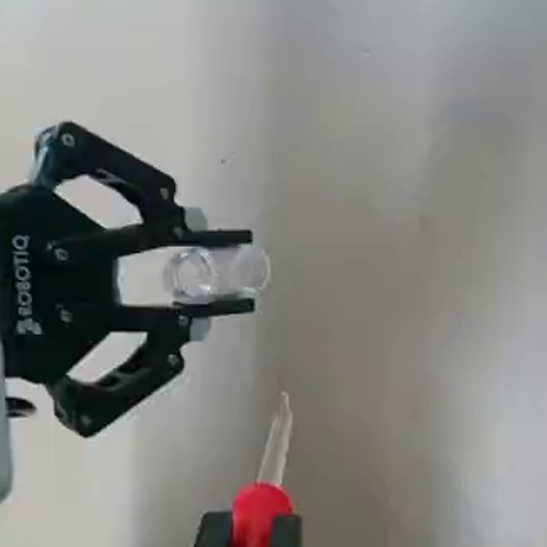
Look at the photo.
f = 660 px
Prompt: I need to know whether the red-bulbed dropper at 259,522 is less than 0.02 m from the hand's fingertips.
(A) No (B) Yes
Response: B

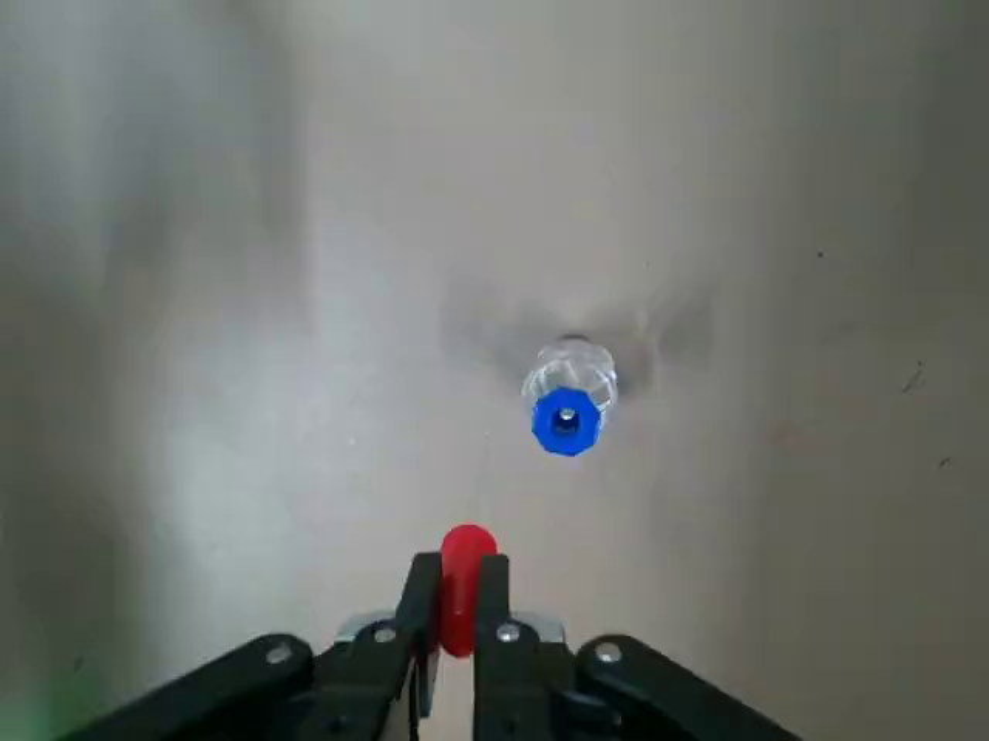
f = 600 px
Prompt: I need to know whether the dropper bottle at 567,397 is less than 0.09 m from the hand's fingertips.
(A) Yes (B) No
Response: B

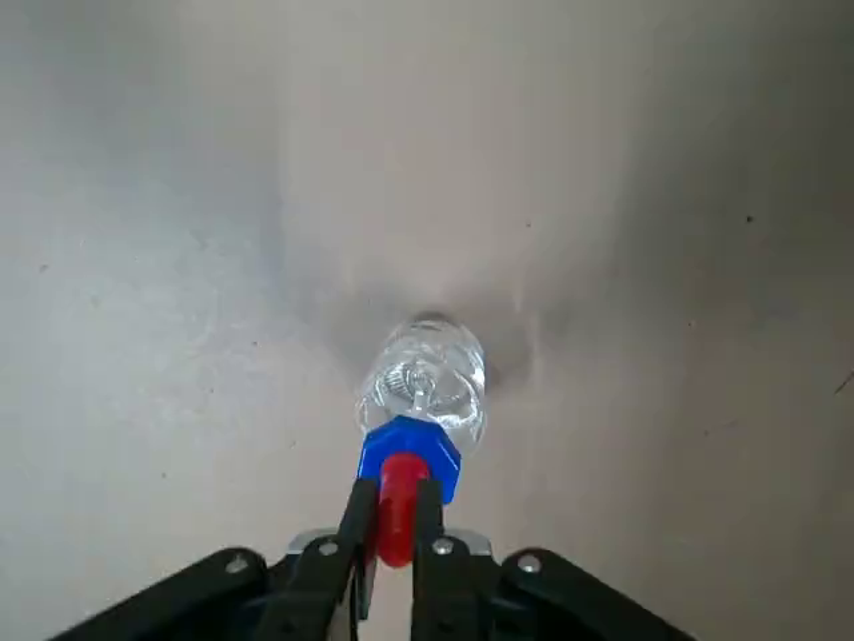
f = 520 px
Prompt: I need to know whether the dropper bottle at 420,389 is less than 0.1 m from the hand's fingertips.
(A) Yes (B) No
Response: A

